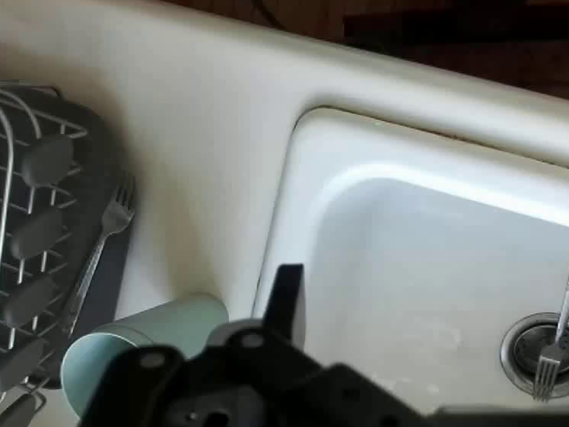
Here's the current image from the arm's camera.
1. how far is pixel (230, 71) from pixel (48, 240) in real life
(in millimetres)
approximately 217 millimetres
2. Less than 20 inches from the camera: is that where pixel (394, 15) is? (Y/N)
N
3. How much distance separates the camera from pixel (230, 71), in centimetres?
approximately 51.2 centimetres
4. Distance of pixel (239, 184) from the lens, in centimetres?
approximately 53.2 centimetres
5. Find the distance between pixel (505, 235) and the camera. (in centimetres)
approximately 51.3 centimetres
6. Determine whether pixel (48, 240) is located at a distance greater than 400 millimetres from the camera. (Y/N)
Y
